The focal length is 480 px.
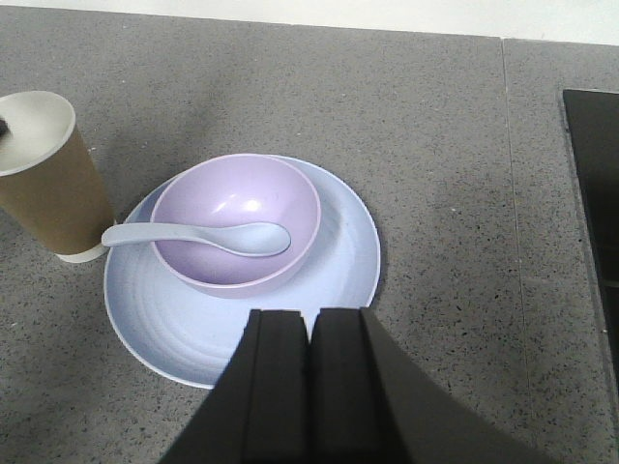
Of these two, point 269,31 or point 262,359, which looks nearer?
point 262,359

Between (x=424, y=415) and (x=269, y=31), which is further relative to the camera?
(x=269, y=31)

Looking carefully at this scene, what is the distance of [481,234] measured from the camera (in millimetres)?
427

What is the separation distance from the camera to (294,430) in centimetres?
7.3

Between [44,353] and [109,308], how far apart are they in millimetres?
68

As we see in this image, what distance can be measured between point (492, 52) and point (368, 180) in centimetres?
26.4

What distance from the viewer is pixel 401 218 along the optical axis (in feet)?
1.446

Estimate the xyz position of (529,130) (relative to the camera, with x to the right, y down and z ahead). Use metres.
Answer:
(0.231, -0.090, 0.505)

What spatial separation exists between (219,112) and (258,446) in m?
0.512

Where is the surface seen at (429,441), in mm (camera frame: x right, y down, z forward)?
(17, 31, 67)

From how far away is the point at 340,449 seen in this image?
0.072 metres

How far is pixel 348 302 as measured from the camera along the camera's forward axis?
379 mm

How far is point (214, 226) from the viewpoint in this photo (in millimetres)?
423

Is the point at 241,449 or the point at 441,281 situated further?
the point at 441,281

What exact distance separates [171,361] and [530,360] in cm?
26.3

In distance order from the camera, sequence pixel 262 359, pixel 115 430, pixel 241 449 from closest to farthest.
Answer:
pixel 241 449 → pixel 262 359 → pixel 115 430

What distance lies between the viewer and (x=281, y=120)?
53.5 centimetres

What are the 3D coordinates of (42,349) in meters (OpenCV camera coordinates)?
(-0.209, 0.104, 0.379)

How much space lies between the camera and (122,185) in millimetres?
487

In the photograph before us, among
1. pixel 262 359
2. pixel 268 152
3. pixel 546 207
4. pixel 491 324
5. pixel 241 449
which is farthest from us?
pixel 268 152

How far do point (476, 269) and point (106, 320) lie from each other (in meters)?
0.308

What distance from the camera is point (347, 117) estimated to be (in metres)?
0.533

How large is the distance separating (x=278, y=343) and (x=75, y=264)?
388mm
